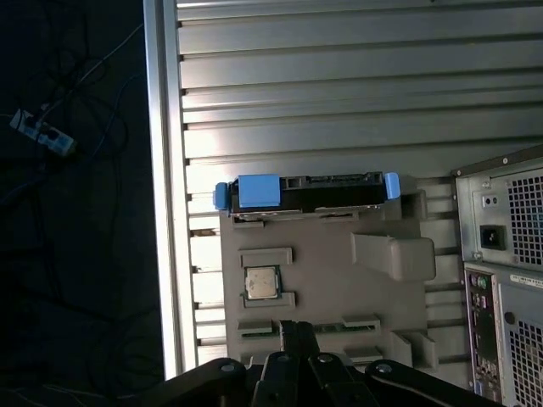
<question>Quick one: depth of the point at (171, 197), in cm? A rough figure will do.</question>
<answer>approx. 38 cm</answer>
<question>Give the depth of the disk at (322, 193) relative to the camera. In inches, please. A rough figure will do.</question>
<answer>approx. 9 in</answer>
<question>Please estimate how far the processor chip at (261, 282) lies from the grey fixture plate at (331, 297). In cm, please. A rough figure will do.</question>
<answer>approx. 8 cm</answer>
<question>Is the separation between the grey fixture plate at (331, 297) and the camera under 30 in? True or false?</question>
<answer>true</answer>
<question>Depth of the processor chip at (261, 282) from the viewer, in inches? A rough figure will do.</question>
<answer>approx. 14 in</answer>
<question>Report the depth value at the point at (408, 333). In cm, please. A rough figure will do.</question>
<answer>approx. 36 cm</answer>
